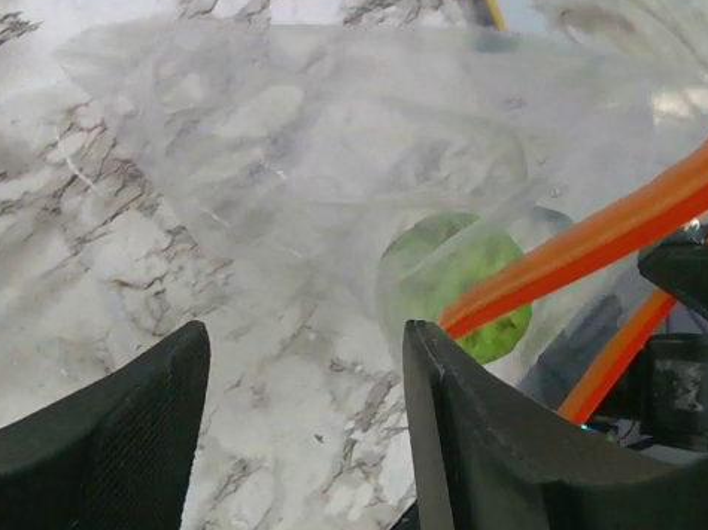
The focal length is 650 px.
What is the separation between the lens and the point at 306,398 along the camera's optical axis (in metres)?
0.408

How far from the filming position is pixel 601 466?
0.069 metres

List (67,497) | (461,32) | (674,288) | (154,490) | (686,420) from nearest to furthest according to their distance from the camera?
(67,497) → (154,490) → (674,288) → (686,420) → (461,32)

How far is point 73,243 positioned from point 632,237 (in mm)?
256

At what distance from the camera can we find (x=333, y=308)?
0.425 metres

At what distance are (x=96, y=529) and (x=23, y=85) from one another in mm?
291

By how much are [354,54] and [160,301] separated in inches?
8.68

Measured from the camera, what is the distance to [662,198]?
18.9cm

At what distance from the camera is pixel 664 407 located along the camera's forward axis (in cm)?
49.7

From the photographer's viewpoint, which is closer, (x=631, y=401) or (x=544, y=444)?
(x=544, y=444)

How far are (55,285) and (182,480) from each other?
228 millimetres

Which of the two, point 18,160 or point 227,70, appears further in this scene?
point 227,70

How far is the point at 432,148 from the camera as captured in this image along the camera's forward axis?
19.31 inches

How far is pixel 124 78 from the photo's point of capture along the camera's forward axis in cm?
34.0

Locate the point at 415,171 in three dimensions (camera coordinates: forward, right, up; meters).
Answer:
(0.480, 0.045, 0.069)

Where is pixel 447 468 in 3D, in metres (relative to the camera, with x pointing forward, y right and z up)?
(0.092, 0.013, -0.029)

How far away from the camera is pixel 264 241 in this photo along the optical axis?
393 mm

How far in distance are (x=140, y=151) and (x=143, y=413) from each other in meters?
0.278

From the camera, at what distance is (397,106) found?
1.545ft

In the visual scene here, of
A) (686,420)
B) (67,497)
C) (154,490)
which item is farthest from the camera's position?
(686,420)

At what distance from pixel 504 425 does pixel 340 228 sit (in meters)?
0.350

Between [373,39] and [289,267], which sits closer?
[289,267]

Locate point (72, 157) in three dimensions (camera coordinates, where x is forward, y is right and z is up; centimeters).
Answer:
(32.0, -14.2, 5.5)
